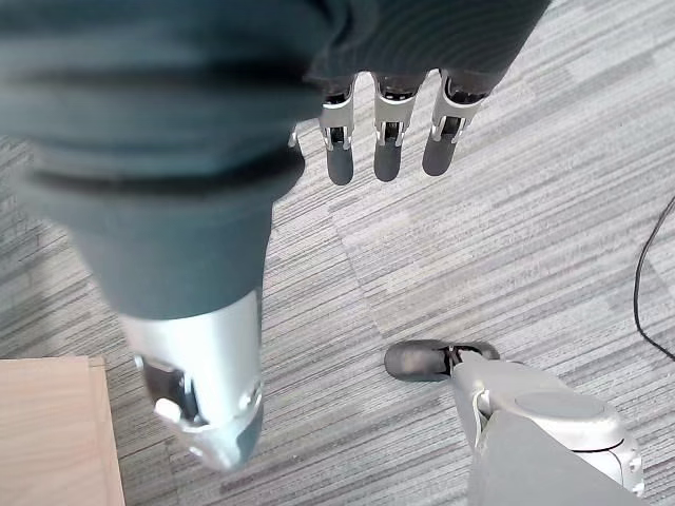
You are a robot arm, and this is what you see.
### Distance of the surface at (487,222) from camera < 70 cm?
Yes

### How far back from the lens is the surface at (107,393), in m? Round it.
~0.64 m

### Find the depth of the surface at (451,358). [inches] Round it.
~19 in

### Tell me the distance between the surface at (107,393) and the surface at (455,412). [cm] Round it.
~63 cm

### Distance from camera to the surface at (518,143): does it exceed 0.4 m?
Yes

